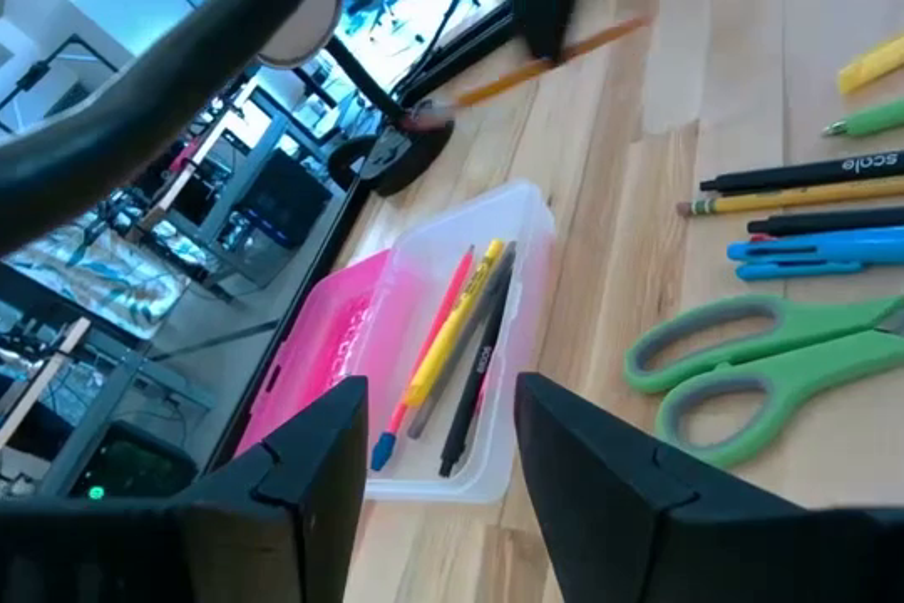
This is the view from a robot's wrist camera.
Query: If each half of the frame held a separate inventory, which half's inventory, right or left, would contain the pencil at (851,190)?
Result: right
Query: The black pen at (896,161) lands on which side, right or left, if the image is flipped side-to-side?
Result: left
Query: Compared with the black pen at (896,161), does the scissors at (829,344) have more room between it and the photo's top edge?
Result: yes
